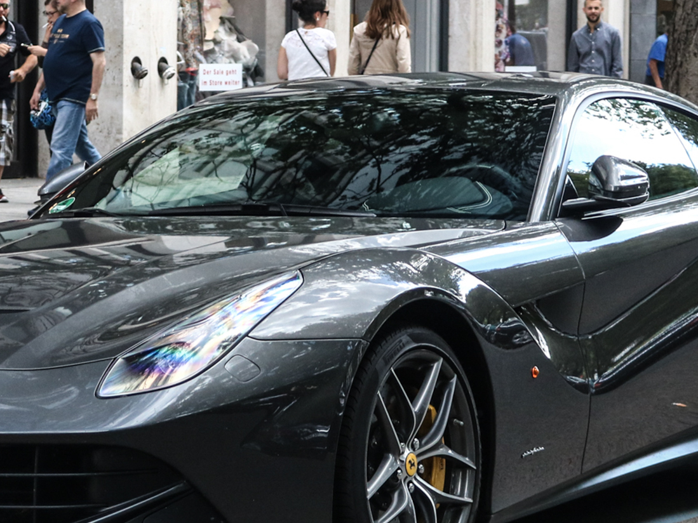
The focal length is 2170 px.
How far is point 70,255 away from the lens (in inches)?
227

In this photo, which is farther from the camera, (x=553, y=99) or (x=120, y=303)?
(x=553, y=99)

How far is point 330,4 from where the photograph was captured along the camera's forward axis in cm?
2477

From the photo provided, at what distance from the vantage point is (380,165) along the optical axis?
250 inches

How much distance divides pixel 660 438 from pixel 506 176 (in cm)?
97

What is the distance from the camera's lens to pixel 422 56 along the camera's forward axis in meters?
27.5

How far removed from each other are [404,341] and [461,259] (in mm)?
450

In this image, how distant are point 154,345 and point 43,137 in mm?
17231

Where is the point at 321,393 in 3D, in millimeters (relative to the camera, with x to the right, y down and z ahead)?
(-65, 312, 5142)

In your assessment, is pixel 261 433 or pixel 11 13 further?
pixel 11 13

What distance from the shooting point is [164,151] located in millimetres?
6726

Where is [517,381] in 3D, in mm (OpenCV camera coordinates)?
(451, 323, 5847)

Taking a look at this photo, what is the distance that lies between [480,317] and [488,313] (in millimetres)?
52

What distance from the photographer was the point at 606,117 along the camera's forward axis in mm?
6932

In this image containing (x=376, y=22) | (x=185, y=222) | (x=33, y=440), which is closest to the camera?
(x=33, y=440)

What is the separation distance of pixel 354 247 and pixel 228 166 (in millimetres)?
966

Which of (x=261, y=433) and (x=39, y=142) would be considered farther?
(x=39, y=142)

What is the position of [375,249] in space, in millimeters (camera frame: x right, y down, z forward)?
(67, -32, 5641)

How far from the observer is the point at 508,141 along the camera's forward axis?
648 cm

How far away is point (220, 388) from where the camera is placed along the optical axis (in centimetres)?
499

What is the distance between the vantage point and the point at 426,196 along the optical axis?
625 cm

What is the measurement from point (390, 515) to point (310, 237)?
31.8 inches

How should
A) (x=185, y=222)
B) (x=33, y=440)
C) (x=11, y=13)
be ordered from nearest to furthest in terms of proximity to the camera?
1. (x=33, y=440)
2. (x=185, y=222)
3. (x=11, y=13)
